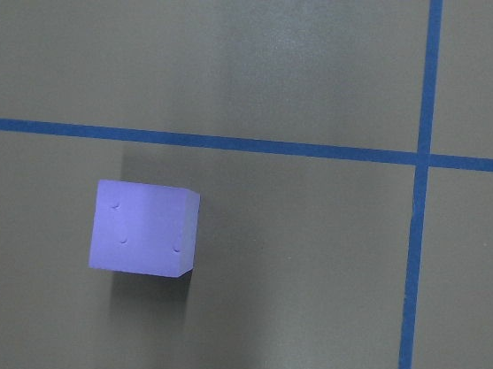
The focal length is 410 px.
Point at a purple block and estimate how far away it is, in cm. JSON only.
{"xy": [144, 232], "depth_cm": 27.3}
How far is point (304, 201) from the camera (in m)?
0.33
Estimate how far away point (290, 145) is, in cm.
32.9
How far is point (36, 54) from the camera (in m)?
0.34
